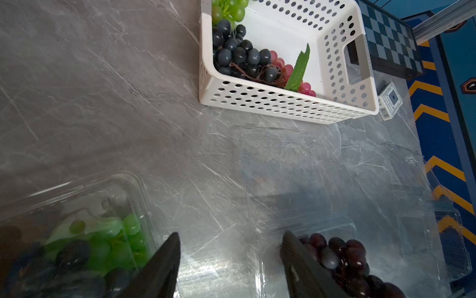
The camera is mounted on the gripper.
1. Taking min over x of the image's centre point and the container seen at (95, 209), which would be picked, the centre or the object?
the object
2. The container seen at (95, 209) would vanish from the frame earliest under a pan in which direction, left or right?
right
